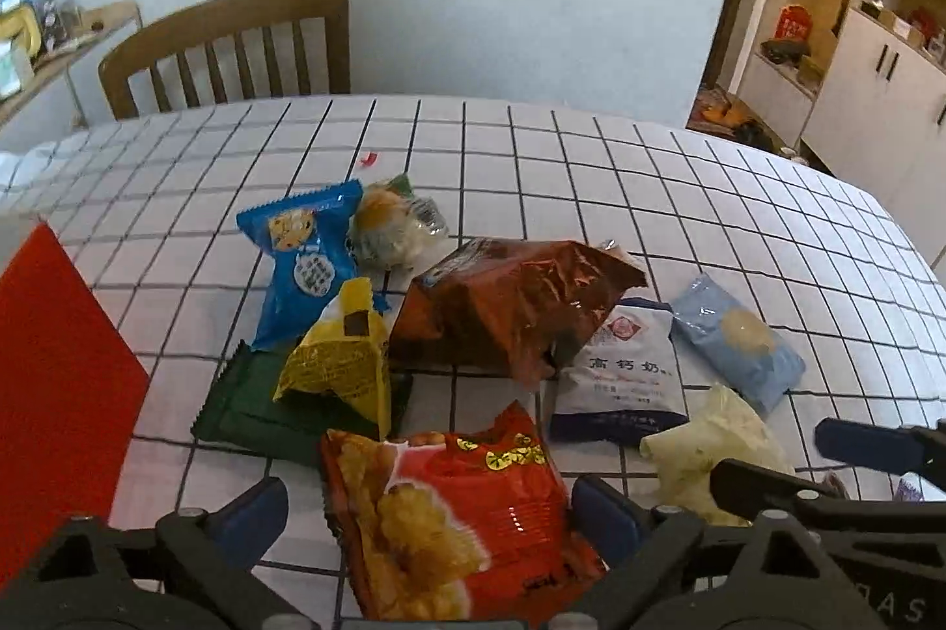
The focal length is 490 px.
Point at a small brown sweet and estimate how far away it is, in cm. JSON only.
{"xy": [509, 307], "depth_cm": 16.8}
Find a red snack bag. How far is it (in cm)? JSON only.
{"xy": [452, 528], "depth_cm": 12.1}
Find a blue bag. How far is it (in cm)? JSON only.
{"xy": [734, 340], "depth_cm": 22.0}
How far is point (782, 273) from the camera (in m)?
0.274
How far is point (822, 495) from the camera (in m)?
0.099
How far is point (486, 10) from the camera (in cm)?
79.6
